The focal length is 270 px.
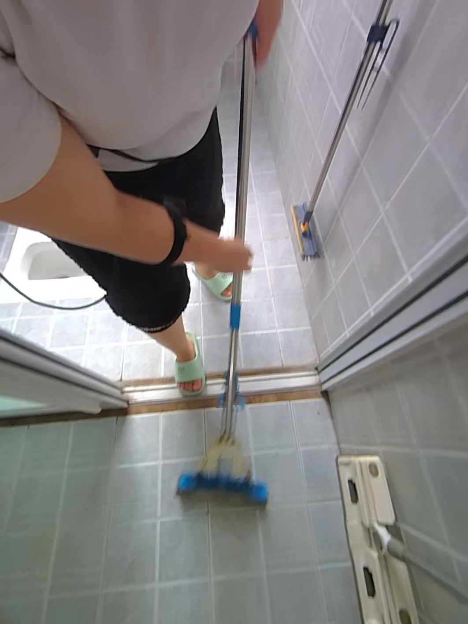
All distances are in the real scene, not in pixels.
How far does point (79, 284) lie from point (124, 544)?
3.705 feet

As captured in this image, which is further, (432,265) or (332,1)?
(332,1)

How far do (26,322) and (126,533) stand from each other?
832 mm

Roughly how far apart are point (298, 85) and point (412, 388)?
1.047 metres

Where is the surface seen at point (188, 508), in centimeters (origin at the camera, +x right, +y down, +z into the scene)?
(-13.4, 58.1, 80.6)

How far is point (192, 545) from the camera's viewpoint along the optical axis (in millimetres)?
775

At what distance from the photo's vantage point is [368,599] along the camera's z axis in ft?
1.834

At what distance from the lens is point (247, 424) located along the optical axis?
0.907 meters

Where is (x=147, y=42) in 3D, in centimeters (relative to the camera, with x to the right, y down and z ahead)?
(-5.7, -17.6, 17.9)

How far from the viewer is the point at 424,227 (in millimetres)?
445

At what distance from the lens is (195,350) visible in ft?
3.276

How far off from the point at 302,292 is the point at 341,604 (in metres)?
0.933

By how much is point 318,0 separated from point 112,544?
1.641 meters

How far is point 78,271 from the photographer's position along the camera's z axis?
142.8 cm

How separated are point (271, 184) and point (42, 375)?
1.237 metres

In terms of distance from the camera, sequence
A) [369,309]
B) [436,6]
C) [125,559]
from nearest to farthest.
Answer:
[436,6]
[369,309]
[125,559]

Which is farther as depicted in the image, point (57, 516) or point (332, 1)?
point (57, 516)

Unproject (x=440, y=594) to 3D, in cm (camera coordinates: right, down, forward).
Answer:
(36.5, 50.0, 48.3)

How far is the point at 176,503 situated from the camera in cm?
81.6

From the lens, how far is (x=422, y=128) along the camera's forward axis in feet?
1.426

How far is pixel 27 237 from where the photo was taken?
4.109 feet

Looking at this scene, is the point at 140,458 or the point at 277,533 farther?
the point at 140,458

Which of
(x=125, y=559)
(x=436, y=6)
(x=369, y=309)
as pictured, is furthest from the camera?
(x=125, y=559)
